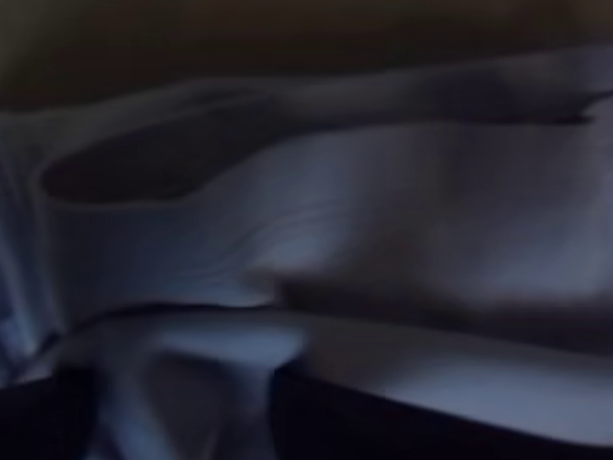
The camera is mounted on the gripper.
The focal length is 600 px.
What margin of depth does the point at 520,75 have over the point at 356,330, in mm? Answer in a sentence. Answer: The gap is 20 mm.
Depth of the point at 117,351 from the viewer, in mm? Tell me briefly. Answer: Around 97 mm.
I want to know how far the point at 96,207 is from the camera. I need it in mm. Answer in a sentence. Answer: I'd estimate 95 mm.
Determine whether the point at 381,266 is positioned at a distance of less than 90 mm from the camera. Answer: No
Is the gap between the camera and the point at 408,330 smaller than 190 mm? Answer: Yes
